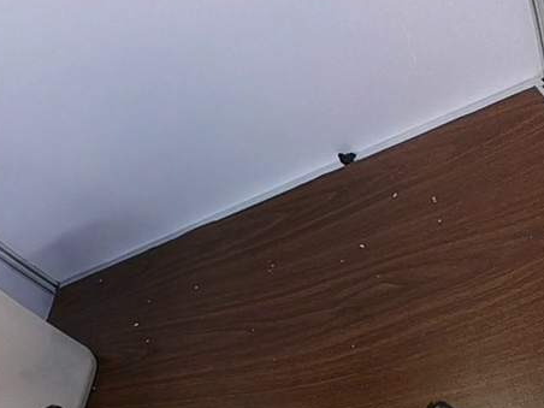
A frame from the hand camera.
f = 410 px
the spot at pixel <3, 125> behind the spot at pixel <154, 18> (depth): 0.113 metres
camera range to the spot at pixel <146, 395>: 0.548 metres
the spot at pixel <507, 315> depth estimate: 0.360 metres
the spot at pixel <154, 78> depth value: 0.566 metres
the spot at pixel <149, 11> vs the spot at pixel <352, 149> nearer camera: the spot at pixel <149, 11>
measured distance the spot at pixel <507, 315> to the spot at pixel <352, 149>: 0.371 metres
